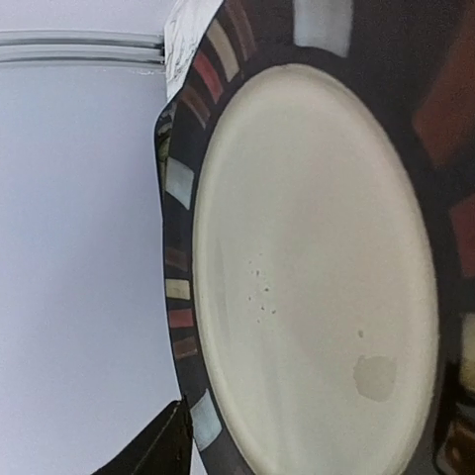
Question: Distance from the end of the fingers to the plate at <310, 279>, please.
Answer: Looks like 1.7 in.

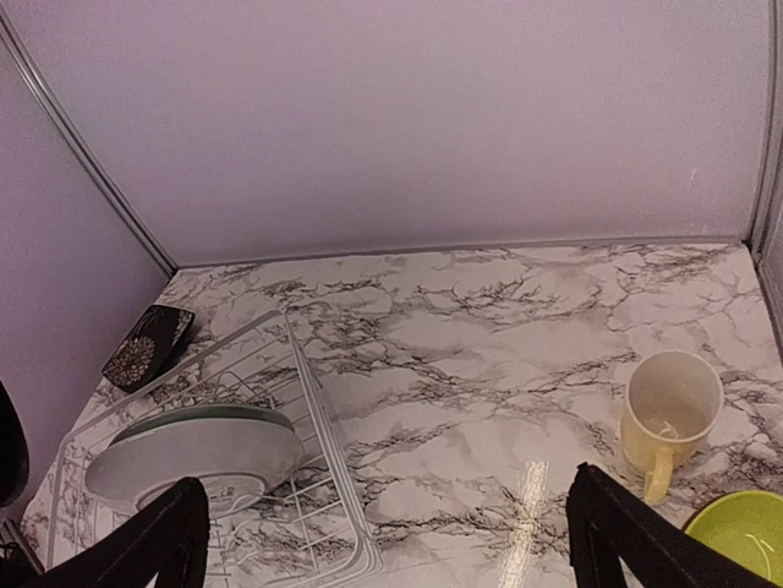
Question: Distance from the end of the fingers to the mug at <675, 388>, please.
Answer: Looks like 12.5 in.

